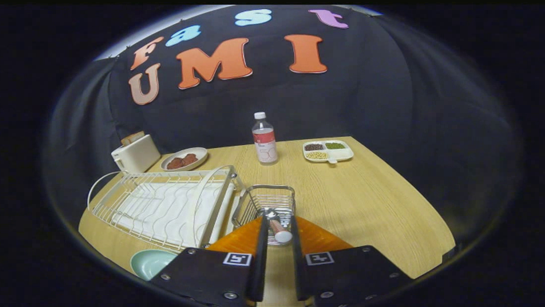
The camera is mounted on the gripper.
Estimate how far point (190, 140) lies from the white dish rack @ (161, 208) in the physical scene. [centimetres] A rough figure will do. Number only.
46
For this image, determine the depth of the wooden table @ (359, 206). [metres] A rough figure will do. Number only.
0.30
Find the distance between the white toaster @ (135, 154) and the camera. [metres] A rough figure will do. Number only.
0.48
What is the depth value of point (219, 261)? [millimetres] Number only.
65
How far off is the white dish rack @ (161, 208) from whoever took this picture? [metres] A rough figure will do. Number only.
0.33
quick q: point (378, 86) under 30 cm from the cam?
No.
